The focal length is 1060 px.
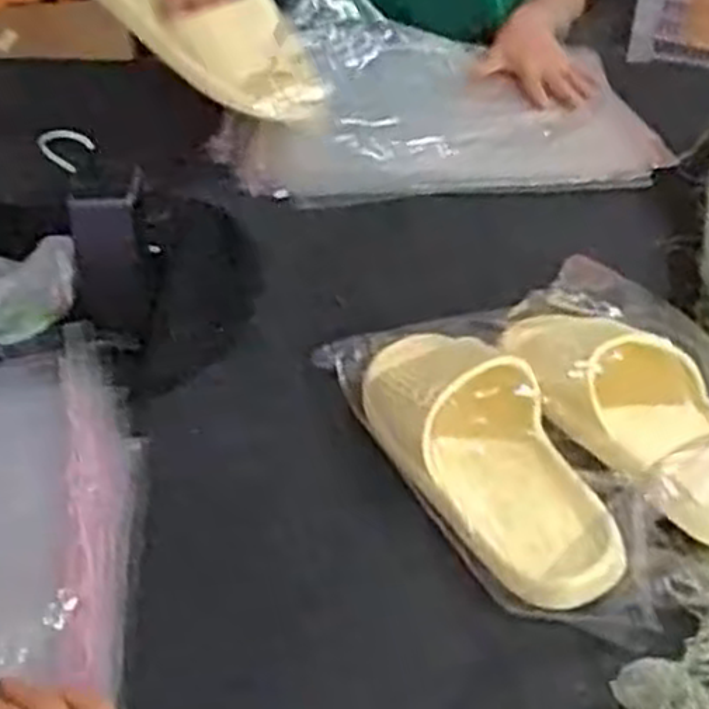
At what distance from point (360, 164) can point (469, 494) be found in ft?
1.405

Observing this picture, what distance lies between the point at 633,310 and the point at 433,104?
358mm

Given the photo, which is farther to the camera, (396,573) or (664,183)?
(664,183)

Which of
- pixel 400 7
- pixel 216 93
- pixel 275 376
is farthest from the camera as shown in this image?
pixel 400 7

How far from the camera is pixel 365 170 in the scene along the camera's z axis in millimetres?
998

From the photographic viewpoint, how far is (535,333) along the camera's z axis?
0.783 m

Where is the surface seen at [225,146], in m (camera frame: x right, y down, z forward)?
(-0.122, -0.196, 0.997)

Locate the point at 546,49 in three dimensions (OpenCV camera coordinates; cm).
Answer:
(22.5, -35.7, 124.6)

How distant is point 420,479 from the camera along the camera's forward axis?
2.305ft

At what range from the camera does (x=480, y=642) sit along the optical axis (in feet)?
2.078

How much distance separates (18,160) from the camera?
1003 millimetres

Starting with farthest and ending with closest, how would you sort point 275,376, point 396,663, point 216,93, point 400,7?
point 400,7 > point 216,93 > point 275,376 > point 396,663

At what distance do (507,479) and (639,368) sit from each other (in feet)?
0.425

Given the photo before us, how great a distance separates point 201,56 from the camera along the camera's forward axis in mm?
957

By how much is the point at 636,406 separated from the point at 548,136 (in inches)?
14.66

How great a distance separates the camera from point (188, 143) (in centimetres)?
105.1

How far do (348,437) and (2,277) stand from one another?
0.915ft

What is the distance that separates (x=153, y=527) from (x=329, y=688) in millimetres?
158

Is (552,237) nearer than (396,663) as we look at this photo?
No

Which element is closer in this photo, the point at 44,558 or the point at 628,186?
the point at 44,558

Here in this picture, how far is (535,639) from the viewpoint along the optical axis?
62.2cm

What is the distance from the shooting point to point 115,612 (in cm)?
65.1

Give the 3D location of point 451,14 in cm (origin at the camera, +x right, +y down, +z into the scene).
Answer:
(12.1, -42.5, 132.5)
